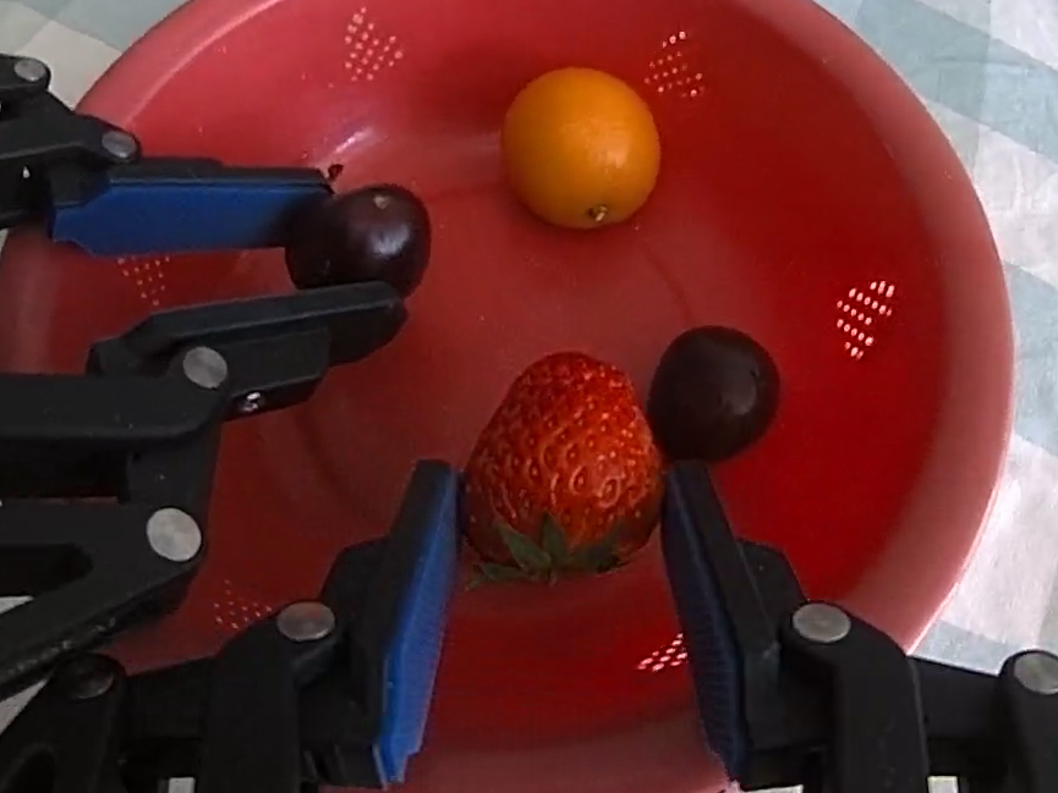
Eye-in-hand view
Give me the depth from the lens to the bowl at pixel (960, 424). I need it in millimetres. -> roughly 115 millimetres
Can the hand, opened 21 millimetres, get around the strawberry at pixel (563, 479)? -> no
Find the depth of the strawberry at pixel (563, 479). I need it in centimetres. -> roughly 11.4 centimetres
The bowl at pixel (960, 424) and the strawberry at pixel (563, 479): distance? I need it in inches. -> roughly 2.7 inches
